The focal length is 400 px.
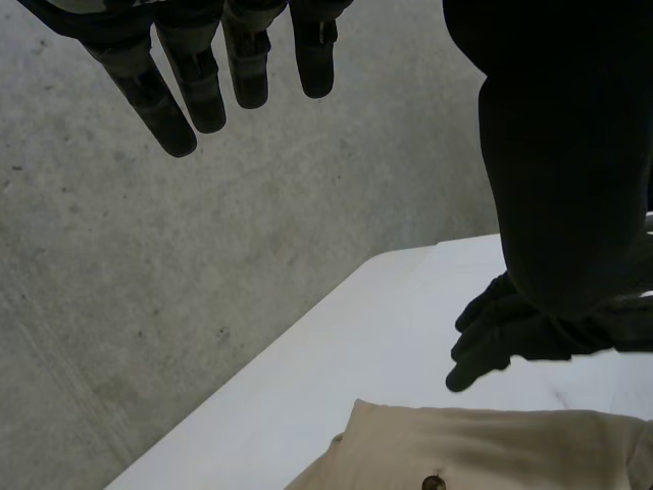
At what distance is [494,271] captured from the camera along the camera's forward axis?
0.683 metres

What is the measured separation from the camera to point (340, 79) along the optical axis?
0.986 metres
